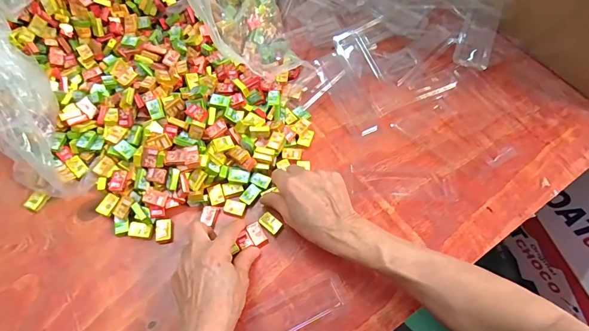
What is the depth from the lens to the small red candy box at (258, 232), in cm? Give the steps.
Opposite edges: (251, 223), (263, 245)
Actual size parallel to the image plane ≈ 2.9 cm
Size in pixels = √((263 − 251)² + (245 − 223)²) = 25 px
Focal length ≈ 350 px
Distance = focal length × actual size ÷ size in pixels = 350 × 2.9 ÷ 25 = 40.6 cm
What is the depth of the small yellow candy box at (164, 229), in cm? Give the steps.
Opposite edges: (163, 218), (163, 243)
Actual size parallel to the image plane ≈ 2.8 cm
Size in pixels = 243 − 218 = 25 px
Distance = focal length × actual size ÷ size in pixels = 350 × 2.8 ÷ 25 = 39.2 cm
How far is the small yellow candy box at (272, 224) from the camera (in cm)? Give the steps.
Opposite edges: (261, 215), (279, 230)
Actual size parallel to the image plane ≈ 2.8 cm
Size in pixels = √((279 − 261)² + (230 − 215)²) = 23 px
Distance = focal length × actual size ÷ size in pixels = 350 × 2.8 ÷ 23 = 42.6 cm
